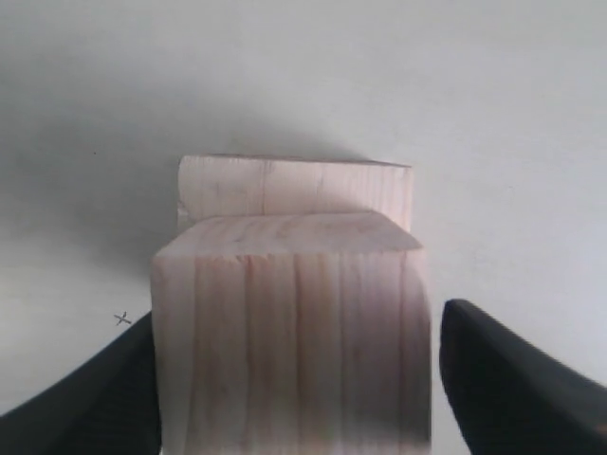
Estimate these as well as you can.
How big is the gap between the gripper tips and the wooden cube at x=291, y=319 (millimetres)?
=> Approximately 27 mm.
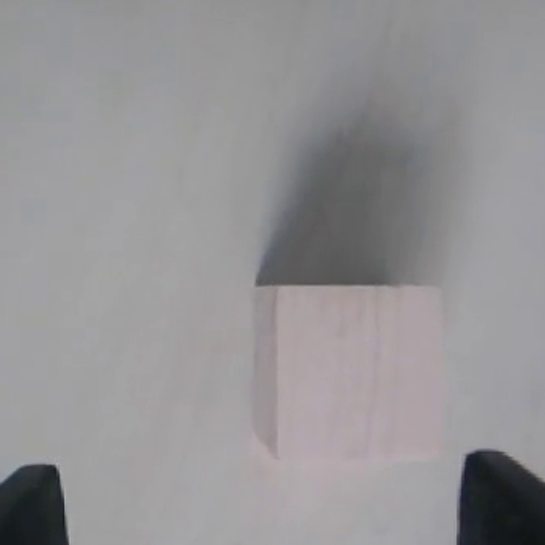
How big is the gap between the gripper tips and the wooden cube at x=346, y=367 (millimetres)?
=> Approximately 65 mm.
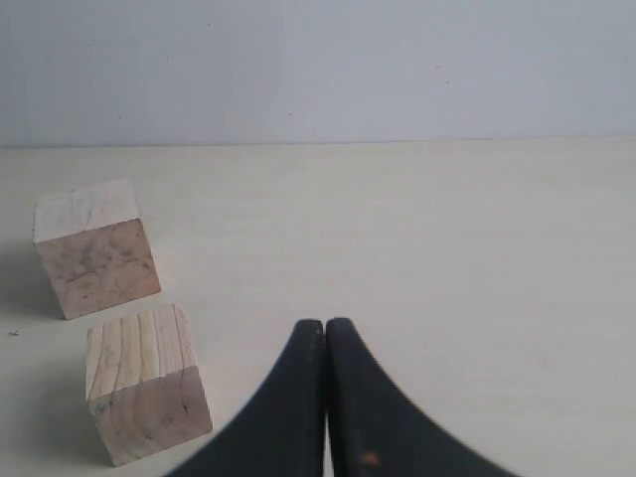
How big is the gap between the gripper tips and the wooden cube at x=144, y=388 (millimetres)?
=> Approximately 193 mm.
